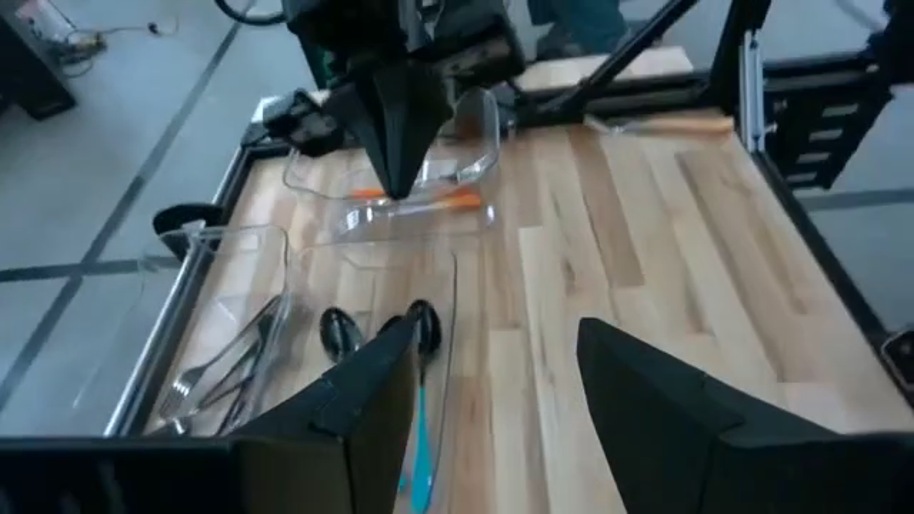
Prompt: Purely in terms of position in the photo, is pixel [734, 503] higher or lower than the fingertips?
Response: Lower.

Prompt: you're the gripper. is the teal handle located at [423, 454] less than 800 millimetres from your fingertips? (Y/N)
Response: Y.

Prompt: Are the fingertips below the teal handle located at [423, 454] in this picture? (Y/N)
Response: N.

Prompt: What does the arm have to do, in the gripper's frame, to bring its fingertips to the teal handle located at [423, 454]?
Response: Left by 45 millimetres, down by 258 millimetres, forward by 242 millimetres.

